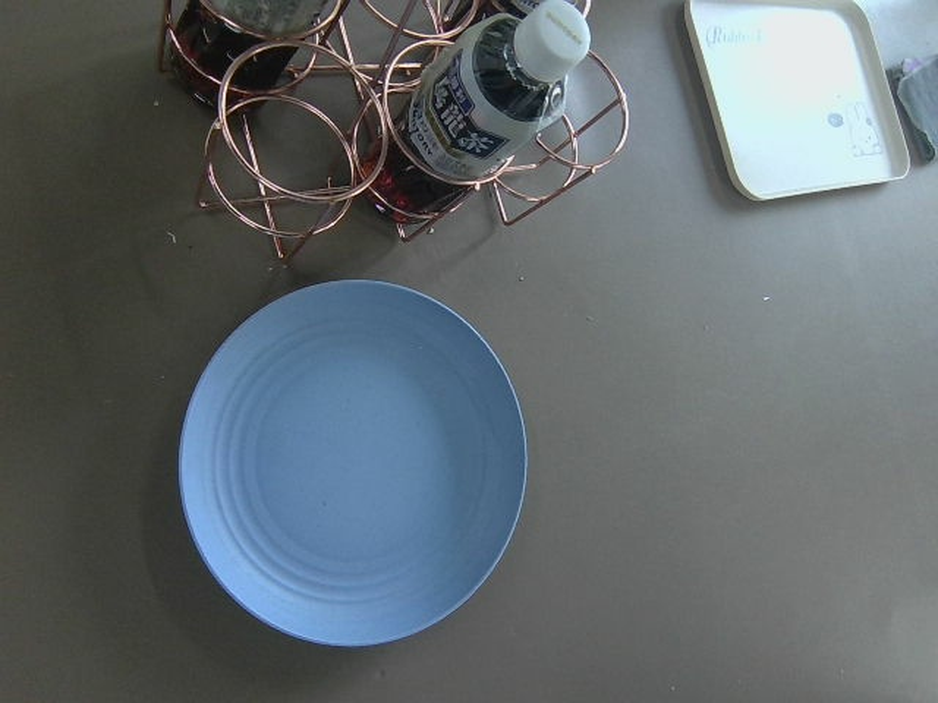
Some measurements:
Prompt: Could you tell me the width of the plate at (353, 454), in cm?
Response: The plate at (353, 454): about 22cm.

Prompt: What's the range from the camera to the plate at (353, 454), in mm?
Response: Its depth is about 446mm.

